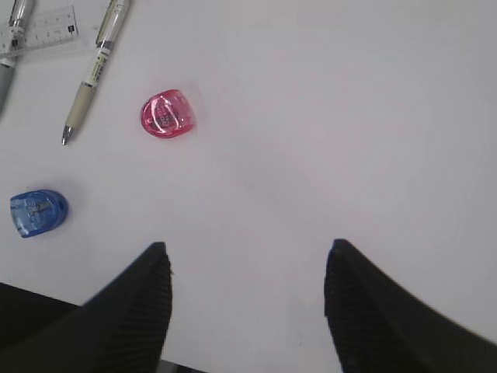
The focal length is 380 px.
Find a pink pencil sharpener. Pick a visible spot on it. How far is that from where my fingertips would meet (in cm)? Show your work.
Where the fingertips would meet: pixel (246, 251), depth ≈ 12.1 cm
Pink pencil sharpener: pixel (168, 116), depth ≈ 31.6 cm
Ahead = object depth − fingertip depth = 31.6 − 12.1 = 19.5 cm
Right of the fingertips ≈ -6.7 cm
Down from the fingertips ≈ -7.1 cm
Straight-line distance = √(ahead² + right² + down²) = √(19.5² + (-6.7)² + (-7.1)²) = 21.8 cm
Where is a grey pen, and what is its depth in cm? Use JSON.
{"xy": [14, 22], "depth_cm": 31.9}
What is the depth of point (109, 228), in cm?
33.1
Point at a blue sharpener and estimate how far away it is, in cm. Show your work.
Pixel: (39, 211)
Edge pixels: (33, 191), (46, 231)
Size in the image = √((46 − 33)² + (231 − 191)²) = 42 px
Physical size ≈ 3.4 cm
Depth = focal length × physical size / size in the image = 380 × 3.4 / 42 = 30.8 cm
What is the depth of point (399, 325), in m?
0.073
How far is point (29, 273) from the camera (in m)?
0.330
